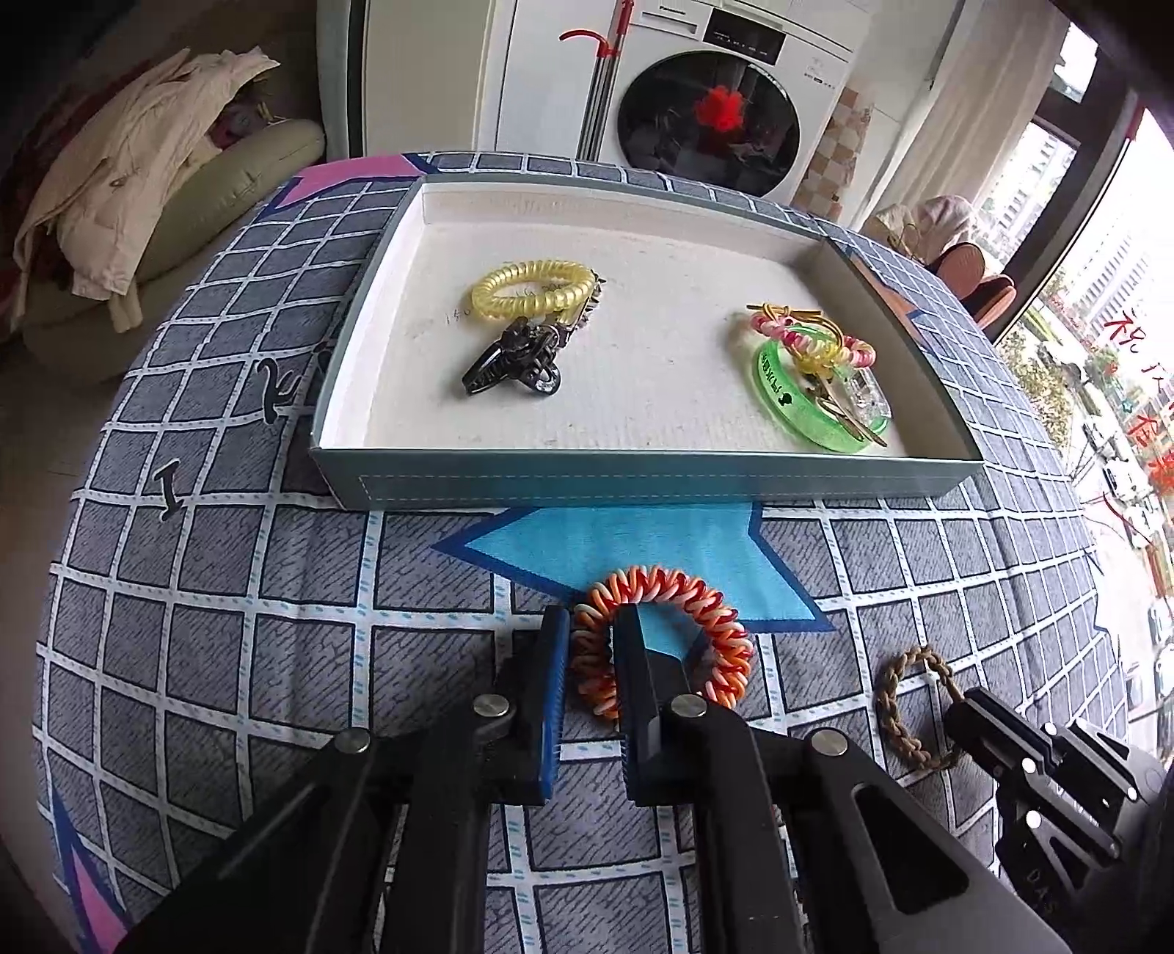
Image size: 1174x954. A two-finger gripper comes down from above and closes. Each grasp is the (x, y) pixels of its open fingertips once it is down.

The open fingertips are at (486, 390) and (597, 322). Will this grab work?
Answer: No

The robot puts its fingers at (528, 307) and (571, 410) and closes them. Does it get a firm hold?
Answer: Yes

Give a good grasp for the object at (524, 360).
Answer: [[437, 301], [616, 345]]

